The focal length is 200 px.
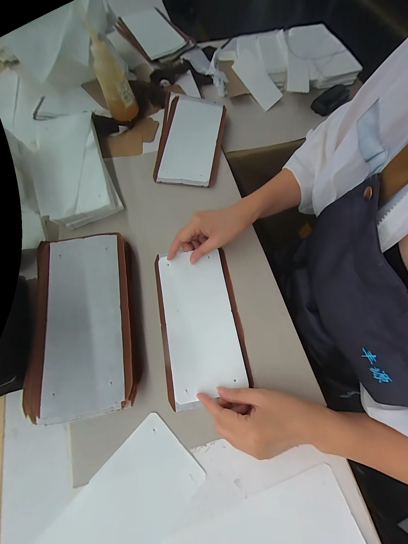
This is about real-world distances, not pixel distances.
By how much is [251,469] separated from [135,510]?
0.158 metres

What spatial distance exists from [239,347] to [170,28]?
0.879m

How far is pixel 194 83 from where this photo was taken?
20.25 inches

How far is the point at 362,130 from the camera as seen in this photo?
0.683 feet

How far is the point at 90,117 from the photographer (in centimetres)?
43.5

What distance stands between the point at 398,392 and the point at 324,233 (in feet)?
0.660

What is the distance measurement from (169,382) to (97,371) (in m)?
0.105

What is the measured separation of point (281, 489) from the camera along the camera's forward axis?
265mm

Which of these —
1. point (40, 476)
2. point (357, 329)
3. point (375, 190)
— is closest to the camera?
point (375, 190)

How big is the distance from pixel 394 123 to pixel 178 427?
0.433 meters

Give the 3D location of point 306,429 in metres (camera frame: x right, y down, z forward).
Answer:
(0.122, 0.189, 0.240)

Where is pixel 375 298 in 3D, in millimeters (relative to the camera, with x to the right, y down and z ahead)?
(180, 28, 210)

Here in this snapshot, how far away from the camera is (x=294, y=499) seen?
0.861 feet

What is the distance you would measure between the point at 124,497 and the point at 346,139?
20.51 inches

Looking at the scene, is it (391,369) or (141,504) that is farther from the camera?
(141,504)

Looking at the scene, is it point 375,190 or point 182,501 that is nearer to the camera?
point 375,190

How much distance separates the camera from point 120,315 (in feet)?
1.004

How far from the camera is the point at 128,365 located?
0.949 ft

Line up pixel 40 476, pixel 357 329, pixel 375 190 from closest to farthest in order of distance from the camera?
pixel 375 190 → pixel 357 329 → pixel 40 476

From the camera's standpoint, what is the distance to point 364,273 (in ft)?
0.700

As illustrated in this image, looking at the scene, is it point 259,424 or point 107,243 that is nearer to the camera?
point 259,424

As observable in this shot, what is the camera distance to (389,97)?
186 mm

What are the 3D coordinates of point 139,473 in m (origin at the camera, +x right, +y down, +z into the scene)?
(-0.087, 0.273, 0.272)
